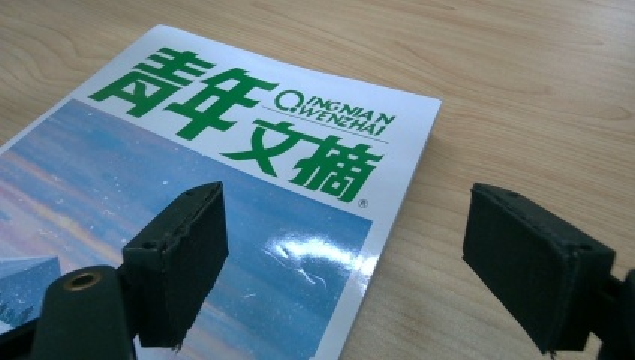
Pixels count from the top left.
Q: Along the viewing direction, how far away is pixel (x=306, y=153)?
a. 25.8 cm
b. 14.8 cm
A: b.
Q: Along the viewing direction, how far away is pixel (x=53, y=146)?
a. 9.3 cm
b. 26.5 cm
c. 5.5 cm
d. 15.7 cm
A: d.
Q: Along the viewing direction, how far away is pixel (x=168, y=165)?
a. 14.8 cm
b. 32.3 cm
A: a.
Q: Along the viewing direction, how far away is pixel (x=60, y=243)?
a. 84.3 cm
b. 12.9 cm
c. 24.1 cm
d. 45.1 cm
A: b.
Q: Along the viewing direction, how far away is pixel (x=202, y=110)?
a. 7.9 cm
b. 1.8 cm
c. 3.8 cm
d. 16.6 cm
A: d.
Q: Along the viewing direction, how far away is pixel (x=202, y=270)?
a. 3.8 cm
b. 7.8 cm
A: b.
